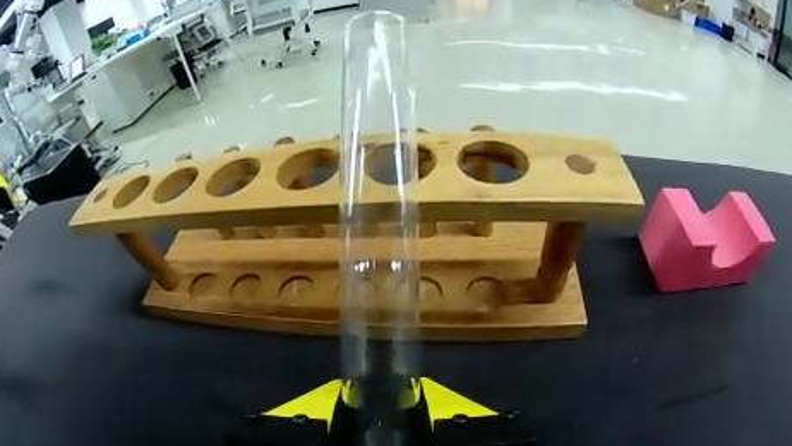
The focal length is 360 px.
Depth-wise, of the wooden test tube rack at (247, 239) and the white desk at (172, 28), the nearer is the wooden test tube rack.
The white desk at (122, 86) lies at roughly 98.0 inches from the camera.
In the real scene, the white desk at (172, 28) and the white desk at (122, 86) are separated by 29.8 inches, point to point.
